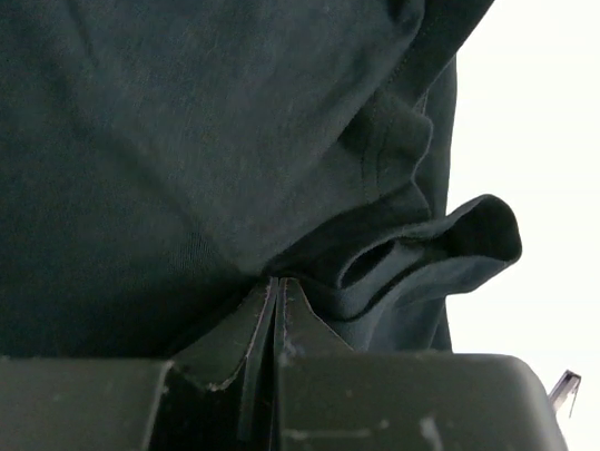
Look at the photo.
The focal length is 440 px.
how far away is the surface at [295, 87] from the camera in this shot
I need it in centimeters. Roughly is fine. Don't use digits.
Thirteen centimetres.

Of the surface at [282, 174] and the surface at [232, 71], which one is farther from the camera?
The surface at [282, 174].

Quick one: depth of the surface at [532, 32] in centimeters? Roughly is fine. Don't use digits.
Twenty-four centimetres.

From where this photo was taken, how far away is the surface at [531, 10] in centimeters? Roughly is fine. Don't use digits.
Twenty-three centimetres.

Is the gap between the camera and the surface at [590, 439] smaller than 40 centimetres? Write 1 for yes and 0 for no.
0

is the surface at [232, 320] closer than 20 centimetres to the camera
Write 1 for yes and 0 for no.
1

